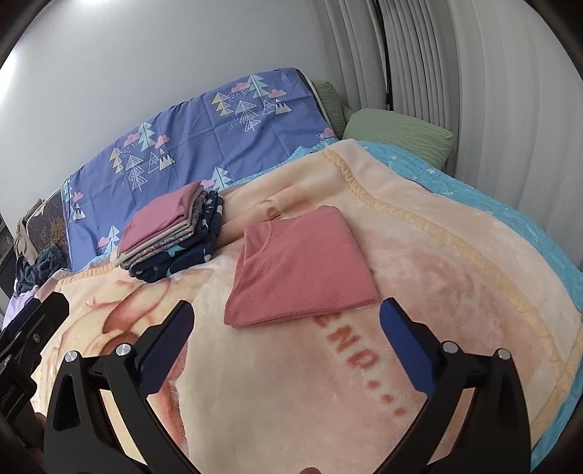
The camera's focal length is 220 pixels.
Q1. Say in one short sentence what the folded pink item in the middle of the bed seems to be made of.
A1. It seems to be made of soft fabric.

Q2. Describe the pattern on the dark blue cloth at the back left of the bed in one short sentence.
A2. It has a print of pale, simple tree shapes.

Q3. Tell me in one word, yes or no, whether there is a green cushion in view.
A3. Yes

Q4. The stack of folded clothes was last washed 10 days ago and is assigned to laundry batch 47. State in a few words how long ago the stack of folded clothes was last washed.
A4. 10 days ago

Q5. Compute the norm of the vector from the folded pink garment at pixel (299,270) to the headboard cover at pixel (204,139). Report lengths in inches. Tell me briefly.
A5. approx 34.8 inches

